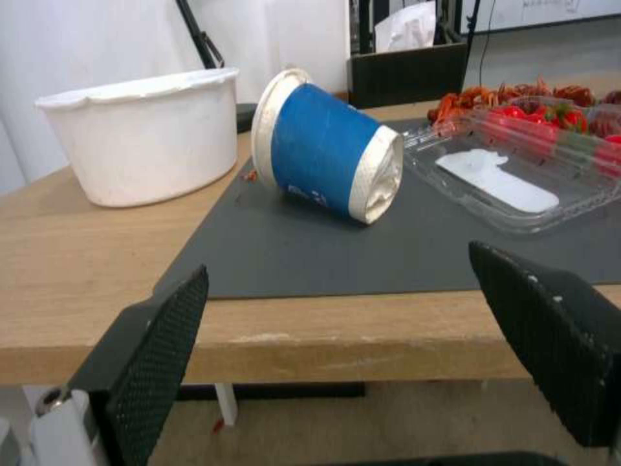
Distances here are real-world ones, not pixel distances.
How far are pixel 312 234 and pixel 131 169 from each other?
206 mm

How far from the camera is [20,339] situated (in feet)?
0.636

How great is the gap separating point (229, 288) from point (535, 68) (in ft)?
9.834

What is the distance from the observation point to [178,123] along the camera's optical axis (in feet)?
1.059

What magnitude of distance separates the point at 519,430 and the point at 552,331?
42.60 inches

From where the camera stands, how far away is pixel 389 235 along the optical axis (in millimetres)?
238

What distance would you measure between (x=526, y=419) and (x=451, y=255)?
1.006 meters

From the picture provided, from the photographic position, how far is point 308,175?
25.7 centimetres

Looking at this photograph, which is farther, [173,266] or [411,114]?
[411,114]

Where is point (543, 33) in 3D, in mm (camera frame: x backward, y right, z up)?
(-2292, 1743, 1130)

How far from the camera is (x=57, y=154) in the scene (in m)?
0.825

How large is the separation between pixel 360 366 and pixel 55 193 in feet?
1.502

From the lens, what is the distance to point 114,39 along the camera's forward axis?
0.728 metres

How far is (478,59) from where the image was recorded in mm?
2369

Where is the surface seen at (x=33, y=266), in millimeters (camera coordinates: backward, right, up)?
(-268, -236, -19)

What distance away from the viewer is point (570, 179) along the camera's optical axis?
0.259 m

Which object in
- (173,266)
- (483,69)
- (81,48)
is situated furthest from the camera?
(483,69)

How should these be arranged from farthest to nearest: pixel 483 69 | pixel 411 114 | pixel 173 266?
pixel 483 69 → pixel 411 114 → pixel 173 266

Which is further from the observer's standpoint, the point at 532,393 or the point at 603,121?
the point at 532,393

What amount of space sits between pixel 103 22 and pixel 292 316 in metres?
0.814

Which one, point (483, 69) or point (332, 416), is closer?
point (332, 416)

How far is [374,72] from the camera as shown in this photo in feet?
2.029

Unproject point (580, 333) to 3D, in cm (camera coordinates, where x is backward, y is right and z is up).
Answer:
(-7.0, 6.2, -1.6)
